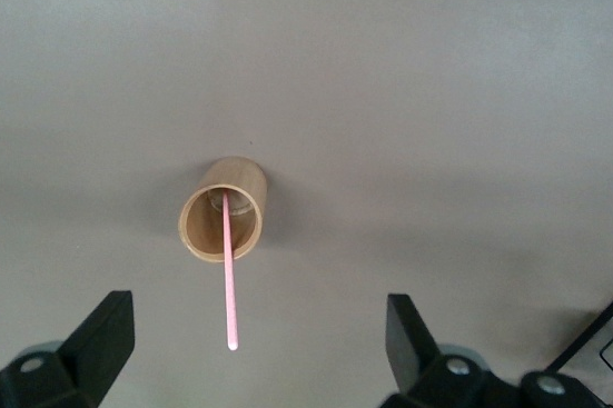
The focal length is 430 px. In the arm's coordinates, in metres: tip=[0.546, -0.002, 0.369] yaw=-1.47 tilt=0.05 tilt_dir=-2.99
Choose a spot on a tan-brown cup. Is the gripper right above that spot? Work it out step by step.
Tan-brown cup: pixel (237, 173)
Going straight down, the gripper lands at: (280, 146)
Gap right in the image ≈ -0.045 m
Gap up in the image ≈ -0.018 m
Image right, in the arm's axes = (cos(yaw), sin(yaw)) = (cos(-1.47), sin(-1.47)) = (0.101, -0.995)
Image up, in the arm's axes = (-sin(yaw), cos(yaw)) = (0.995, 0.101)
Move = gap right × image right + gap up × image up = -0.045 × (0.101, -0.995) + (-0.018) × (0.995, 0.101) = (-0.022, 0.043) m
New position = tip + move = (0.546, -0.002) + (-0.022, 0.043) = (0.524, 0.041) m
Distance to move = √((-0.022)² + 0.043²) = 0.048 m
Lined up (within 0.02 m)? 0.048 ≥ 0.02, so no
